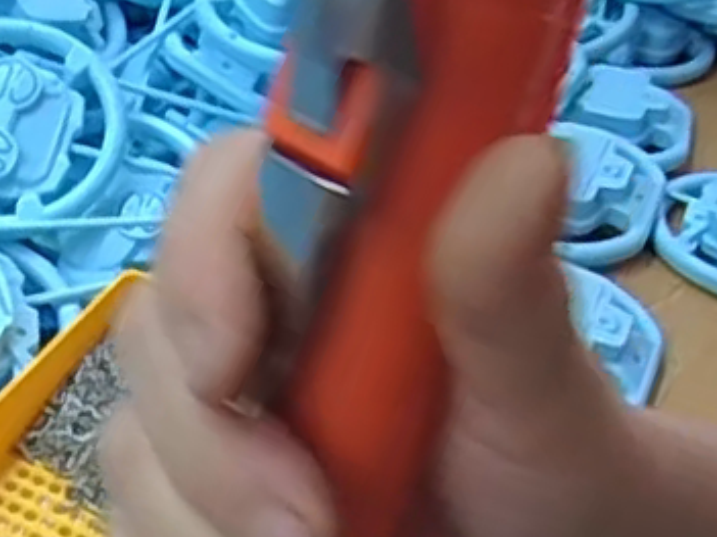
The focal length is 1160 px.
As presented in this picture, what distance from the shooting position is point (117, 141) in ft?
1.73

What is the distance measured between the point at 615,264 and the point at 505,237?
0.45 m

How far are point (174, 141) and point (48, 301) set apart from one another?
108 millimetres

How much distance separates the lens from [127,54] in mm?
573

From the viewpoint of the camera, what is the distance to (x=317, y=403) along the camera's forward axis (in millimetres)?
182

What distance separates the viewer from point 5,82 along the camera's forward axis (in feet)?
1.67

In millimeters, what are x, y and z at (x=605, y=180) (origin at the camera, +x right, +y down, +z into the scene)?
(127, -46, 600)

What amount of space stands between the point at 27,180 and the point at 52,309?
5.9 centimetres

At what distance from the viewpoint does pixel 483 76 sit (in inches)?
6.42

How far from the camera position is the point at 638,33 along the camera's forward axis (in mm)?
766

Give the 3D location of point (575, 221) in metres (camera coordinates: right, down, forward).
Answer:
(0.109, -0.025, 0.589)

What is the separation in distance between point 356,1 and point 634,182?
48.6 cm

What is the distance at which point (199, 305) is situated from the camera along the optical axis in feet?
0.56

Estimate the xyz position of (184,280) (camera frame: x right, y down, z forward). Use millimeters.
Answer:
(-26, 2, 172)

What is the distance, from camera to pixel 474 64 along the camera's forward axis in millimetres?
161

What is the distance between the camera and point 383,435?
0.607 feet
